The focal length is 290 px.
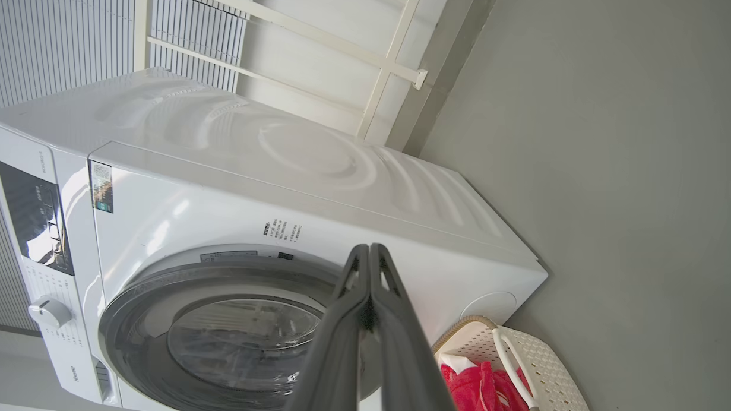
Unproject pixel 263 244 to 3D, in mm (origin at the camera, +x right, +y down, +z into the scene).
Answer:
(-143, 55, 401)

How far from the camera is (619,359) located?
1.290ft

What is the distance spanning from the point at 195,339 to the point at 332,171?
397 millimetres

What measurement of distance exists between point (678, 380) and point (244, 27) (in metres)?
1.479

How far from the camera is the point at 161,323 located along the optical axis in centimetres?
43.3

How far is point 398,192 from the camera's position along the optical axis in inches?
22.01

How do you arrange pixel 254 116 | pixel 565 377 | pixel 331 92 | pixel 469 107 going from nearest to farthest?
pixel 565 377, pixel 254 116, pixel 469 107, pixel 331 92

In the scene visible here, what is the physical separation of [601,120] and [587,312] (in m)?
0.336

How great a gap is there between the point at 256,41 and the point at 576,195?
47.63 inches

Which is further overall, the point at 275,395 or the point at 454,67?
the point at 454,67

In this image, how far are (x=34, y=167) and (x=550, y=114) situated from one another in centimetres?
85.9

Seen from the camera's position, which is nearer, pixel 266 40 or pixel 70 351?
pixel 70 351

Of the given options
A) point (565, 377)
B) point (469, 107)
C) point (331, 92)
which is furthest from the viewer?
point (331, 92)

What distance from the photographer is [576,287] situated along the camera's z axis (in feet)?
1.589

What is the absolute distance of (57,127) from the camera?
34.1 centimetres

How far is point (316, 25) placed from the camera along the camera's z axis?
1192mm

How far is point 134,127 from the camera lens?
0.407m

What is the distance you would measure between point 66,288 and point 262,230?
0.310 meters

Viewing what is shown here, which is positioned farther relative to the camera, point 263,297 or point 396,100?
point 396,100

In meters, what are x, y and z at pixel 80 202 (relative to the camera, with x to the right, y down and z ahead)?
(-0.347, -0.005, 0.340)

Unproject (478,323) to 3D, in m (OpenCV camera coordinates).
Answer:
(0.194, 0.204, 0.492)

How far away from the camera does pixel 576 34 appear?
0.635 metres

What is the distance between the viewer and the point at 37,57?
1080 millimetres
